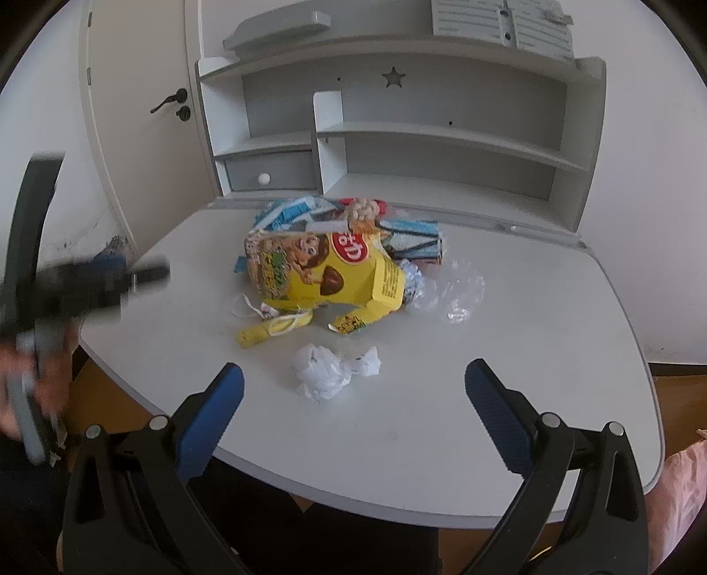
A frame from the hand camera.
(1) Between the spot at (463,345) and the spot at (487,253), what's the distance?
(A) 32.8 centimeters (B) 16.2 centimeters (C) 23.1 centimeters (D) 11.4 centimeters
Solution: B
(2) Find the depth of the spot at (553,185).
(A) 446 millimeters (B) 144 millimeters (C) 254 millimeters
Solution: A
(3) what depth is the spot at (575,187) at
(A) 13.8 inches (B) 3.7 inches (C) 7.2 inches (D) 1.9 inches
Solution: A
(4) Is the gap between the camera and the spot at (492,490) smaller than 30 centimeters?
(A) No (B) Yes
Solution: B
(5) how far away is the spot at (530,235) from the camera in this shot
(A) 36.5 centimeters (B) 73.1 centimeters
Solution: A
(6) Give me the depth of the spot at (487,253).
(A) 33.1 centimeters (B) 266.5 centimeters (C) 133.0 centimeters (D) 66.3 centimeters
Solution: A
